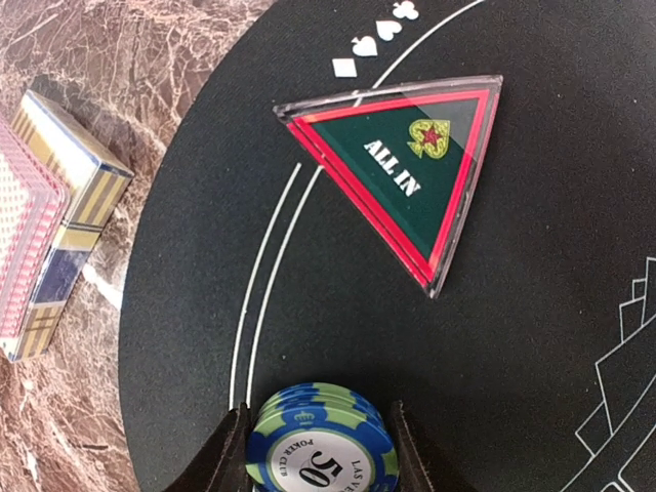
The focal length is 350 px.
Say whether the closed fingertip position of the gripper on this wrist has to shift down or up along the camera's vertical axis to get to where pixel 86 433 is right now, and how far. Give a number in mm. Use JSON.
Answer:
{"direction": "down", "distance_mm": 27}

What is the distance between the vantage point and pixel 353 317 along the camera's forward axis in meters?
0.10

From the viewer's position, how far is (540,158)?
3.67 inches

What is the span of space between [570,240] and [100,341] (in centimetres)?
16.6

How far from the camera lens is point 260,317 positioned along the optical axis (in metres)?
0.10

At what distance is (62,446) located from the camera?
0.11 m

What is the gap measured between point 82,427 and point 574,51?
24.6 centimetres

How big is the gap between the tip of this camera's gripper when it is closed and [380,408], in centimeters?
1.9

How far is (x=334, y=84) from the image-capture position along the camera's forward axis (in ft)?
0.34

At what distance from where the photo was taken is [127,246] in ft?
0.36

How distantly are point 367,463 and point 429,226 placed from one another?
65mm

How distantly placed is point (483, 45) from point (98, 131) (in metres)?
0.14

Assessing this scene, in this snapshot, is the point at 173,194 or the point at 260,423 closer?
the point at 260,423

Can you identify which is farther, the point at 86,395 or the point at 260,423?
the point at 86,395

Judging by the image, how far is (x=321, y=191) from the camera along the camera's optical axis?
0.10m

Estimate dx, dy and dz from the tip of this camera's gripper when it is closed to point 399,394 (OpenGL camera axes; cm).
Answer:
(2.3, 0.8, -0.2)

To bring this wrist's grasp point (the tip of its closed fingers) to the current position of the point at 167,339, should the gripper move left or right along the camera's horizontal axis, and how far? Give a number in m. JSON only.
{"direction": "left", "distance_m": 0.050}

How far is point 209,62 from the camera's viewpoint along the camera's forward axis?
11.0 cm

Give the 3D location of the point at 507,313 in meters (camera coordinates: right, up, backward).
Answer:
(0.056, -0.020, -0.093)

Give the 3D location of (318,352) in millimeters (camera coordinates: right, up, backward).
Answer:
(0, -31, -99)

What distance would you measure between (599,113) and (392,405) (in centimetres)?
12.1

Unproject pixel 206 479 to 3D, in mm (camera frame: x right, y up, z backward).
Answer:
(-23, -47, -58)

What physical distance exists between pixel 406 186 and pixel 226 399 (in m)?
0.09

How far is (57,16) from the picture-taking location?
125mm
